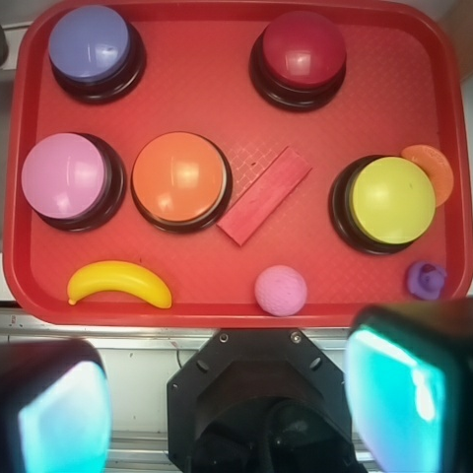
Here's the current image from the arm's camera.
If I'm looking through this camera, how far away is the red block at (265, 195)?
11.0 inches.

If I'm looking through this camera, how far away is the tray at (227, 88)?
11.7 inches.

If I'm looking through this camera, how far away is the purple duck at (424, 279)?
11.1 inches.

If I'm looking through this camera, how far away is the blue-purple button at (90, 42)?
10.3 inches.

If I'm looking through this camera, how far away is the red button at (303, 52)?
10.2 inches.

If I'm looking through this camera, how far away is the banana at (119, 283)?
10.2 inches.

